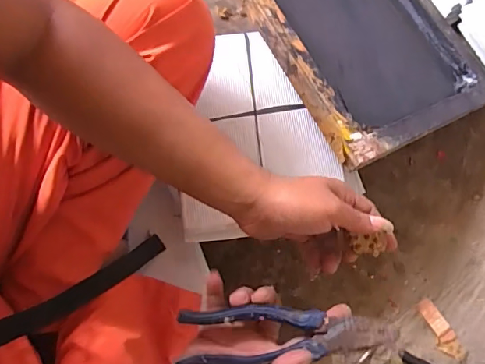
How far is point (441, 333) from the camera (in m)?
0.68
